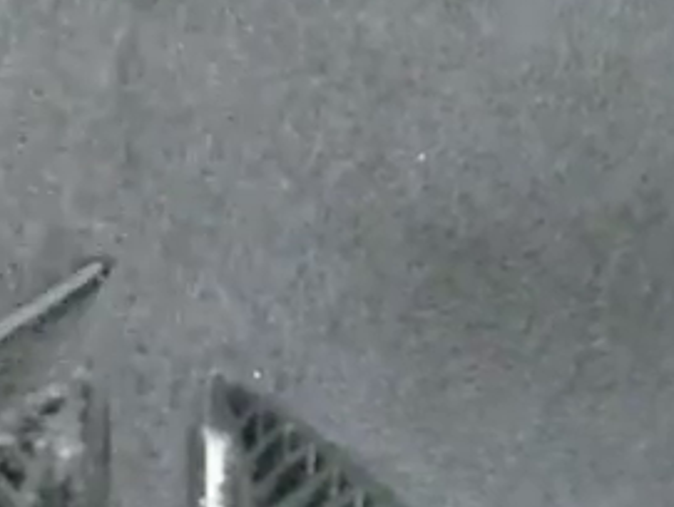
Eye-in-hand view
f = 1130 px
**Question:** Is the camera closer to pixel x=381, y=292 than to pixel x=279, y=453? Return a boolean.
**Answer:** False

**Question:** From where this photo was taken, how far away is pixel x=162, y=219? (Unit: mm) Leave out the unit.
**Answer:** 183

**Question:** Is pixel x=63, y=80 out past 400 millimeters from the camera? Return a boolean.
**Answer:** False

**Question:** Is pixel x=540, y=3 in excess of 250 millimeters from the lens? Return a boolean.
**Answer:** False

